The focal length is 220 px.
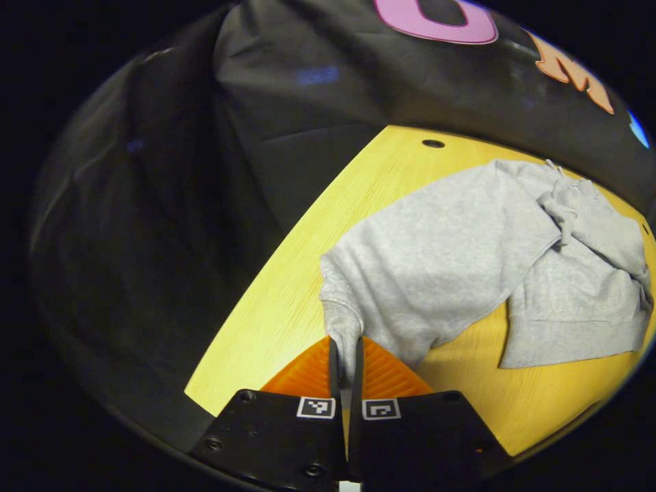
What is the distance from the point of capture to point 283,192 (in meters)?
0.676

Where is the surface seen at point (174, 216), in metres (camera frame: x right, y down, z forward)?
(-0.328, -0.072, 0.378)

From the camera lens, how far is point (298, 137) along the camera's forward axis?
0.537m

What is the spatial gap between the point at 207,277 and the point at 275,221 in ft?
1.173

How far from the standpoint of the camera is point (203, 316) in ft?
1.480

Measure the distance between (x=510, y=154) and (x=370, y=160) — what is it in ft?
1.251

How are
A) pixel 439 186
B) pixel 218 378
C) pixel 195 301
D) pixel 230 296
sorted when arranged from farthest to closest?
pixel 230 296
pixel 195 301
pixel 439 186
pixel 218 378

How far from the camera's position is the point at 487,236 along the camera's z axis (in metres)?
0.189

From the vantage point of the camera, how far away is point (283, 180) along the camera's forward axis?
643 mm

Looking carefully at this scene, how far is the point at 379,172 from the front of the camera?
1.145ft

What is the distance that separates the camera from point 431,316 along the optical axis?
5.91 inches

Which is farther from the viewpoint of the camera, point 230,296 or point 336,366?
point 230,296

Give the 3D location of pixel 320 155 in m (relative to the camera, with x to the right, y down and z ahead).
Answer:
(-0.026, -0.295, 0.581)

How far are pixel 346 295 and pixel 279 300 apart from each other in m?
0.081

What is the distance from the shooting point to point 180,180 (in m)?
0.377

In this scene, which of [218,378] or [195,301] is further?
[195,301]

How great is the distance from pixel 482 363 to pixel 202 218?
22.49 inches
